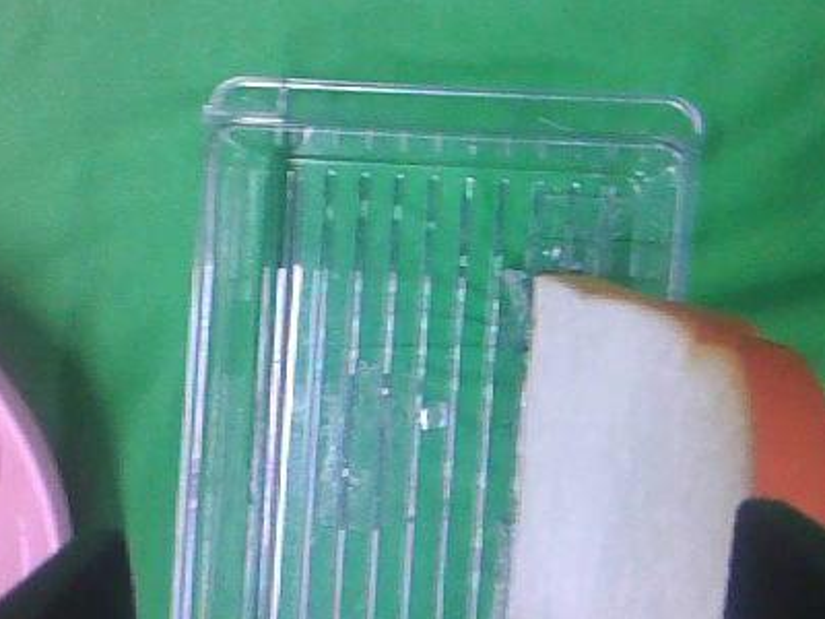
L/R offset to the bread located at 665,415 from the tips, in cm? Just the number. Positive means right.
5.7
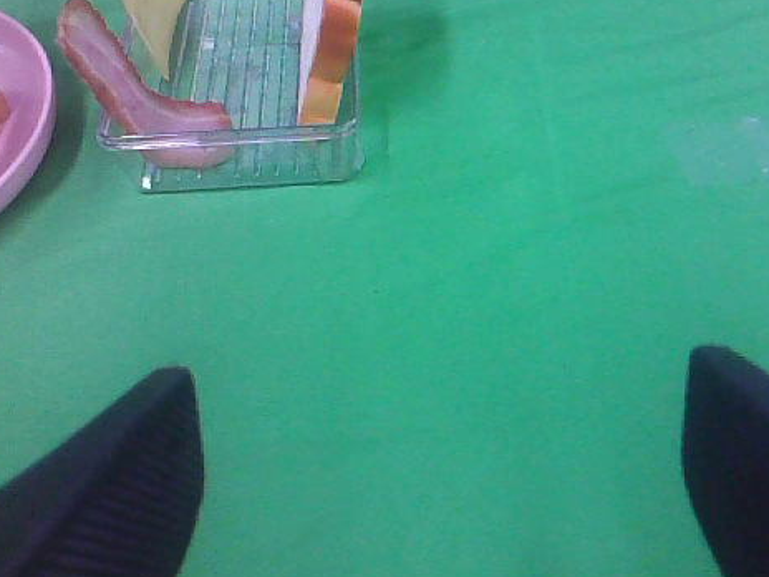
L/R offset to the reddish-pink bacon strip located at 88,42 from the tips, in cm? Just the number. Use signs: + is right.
-16.4
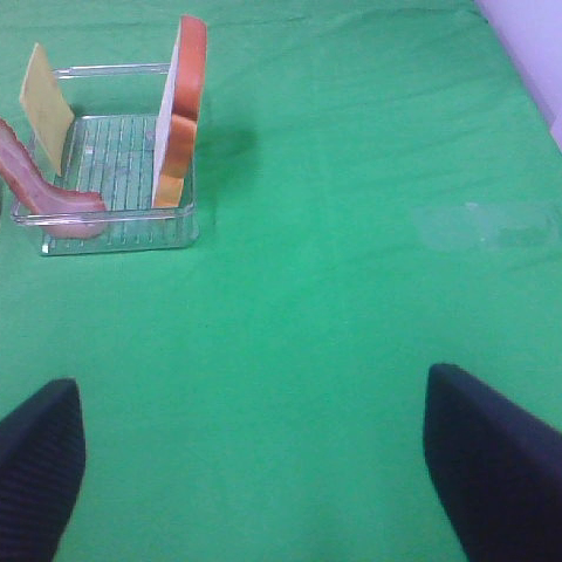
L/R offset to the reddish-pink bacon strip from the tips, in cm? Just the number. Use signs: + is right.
-16.4
